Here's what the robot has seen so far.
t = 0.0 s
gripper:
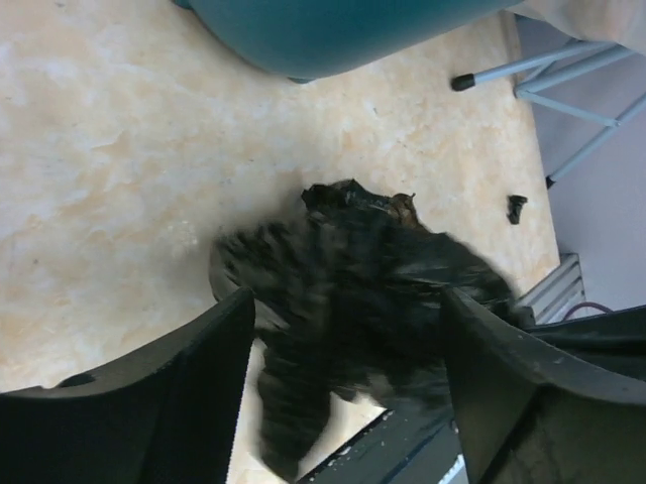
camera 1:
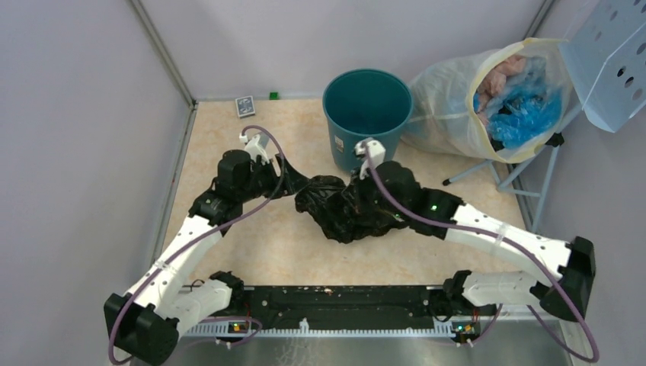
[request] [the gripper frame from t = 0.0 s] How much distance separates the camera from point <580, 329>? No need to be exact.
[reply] About 0.18 metres
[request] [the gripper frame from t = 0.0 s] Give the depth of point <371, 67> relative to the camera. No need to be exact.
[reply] About 0.46 metres
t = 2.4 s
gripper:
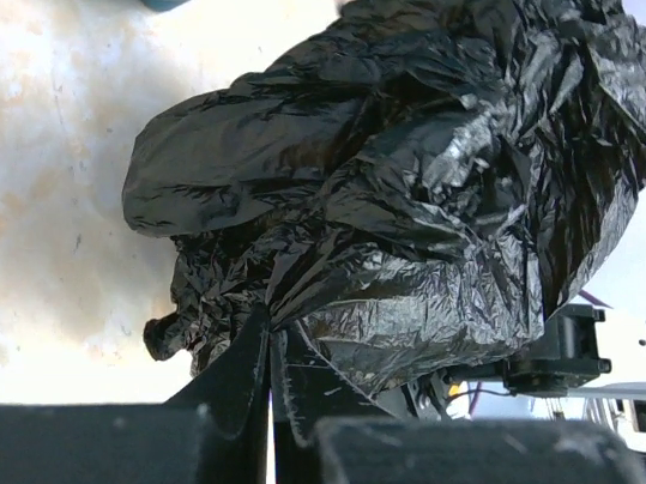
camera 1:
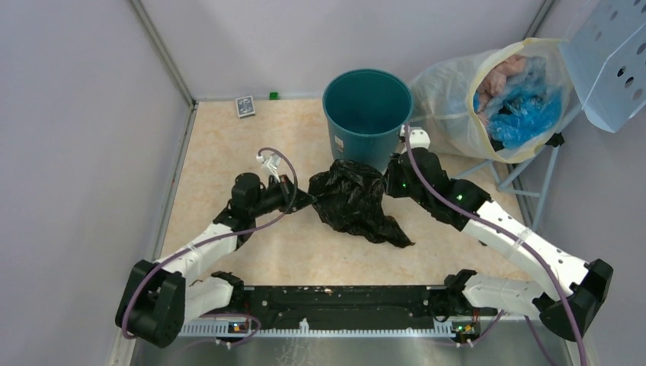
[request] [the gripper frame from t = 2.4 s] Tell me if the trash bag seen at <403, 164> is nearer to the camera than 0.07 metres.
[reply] No
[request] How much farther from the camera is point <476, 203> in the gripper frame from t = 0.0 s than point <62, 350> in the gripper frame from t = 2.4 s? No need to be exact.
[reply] 0.35 metres
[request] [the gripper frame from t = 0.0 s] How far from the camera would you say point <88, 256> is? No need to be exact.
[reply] About 0.29 metres
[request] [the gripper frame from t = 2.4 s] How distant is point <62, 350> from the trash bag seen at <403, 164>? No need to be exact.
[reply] About 0.18 metres
